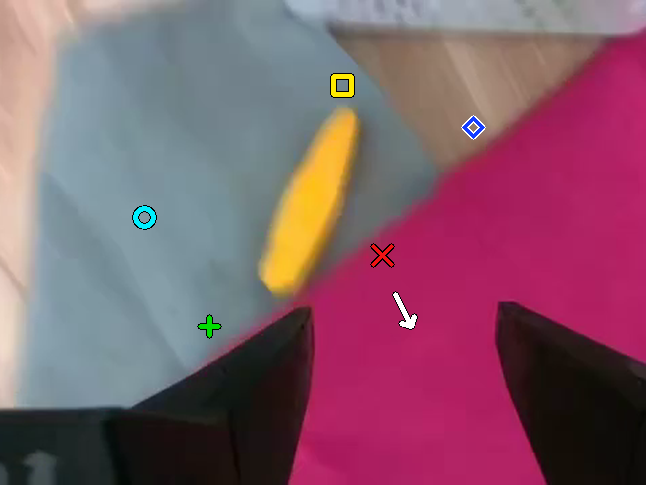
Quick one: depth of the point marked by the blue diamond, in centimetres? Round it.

14

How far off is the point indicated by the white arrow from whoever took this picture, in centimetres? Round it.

14

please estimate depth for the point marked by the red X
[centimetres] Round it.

14

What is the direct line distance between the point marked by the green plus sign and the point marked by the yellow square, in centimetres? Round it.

10

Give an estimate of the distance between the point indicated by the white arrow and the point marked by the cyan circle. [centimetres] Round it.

10

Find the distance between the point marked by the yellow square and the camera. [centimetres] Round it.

15

